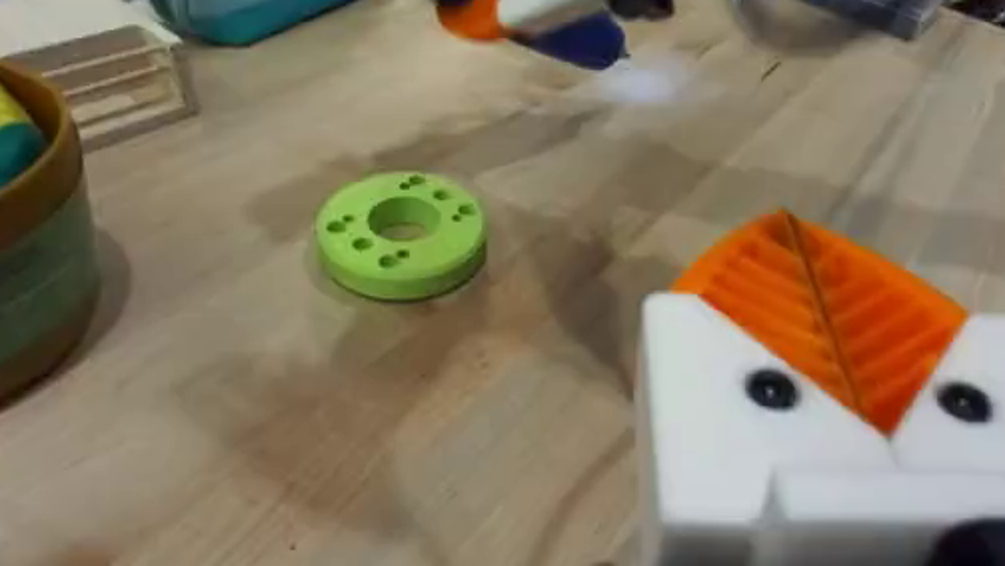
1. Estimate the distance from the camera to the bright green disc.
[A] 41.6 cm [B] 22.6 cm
A
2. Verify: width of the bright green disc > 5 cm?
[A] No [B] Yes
B
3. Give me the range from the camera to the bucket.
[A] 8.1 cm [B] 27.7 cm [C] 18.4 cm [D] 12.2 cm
B
